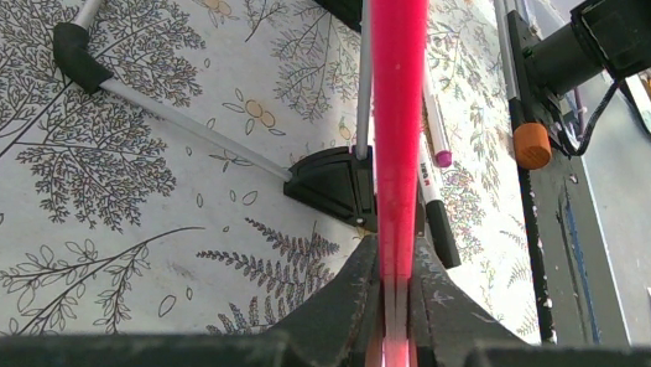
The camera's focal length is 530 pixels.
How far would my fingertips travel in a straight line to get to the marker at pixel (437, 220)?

Roughly 15.3 cm.

